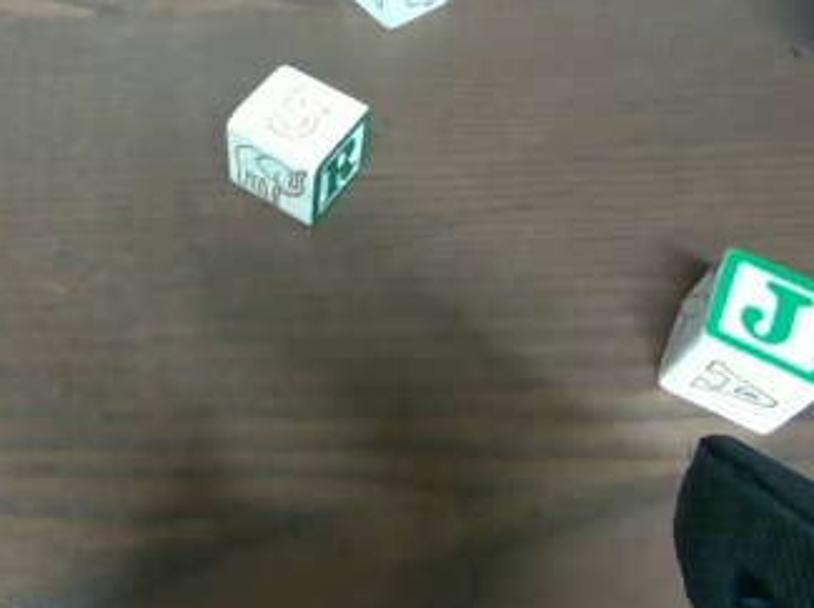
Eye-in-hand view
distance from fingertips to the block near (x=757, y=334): 14.8 centimeters
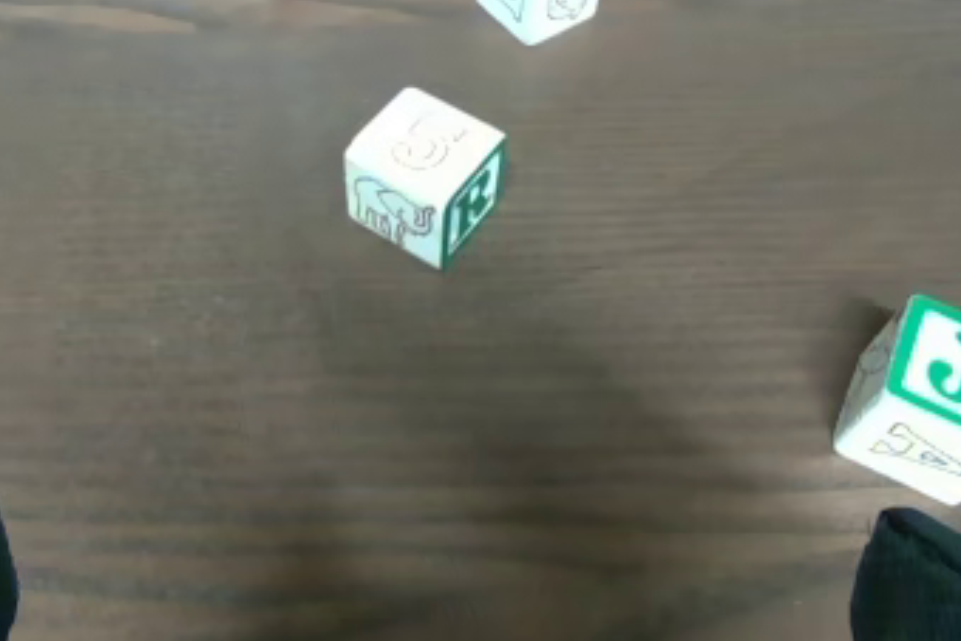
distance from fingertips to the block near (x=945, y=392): 14.8 centimeters
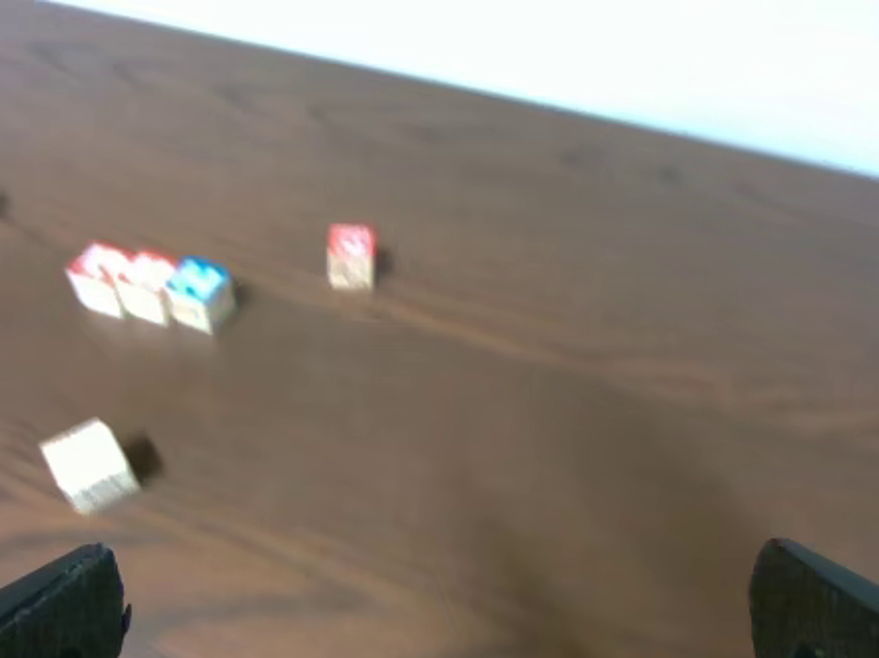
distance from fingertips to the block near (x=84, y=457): 28.9 centimeters
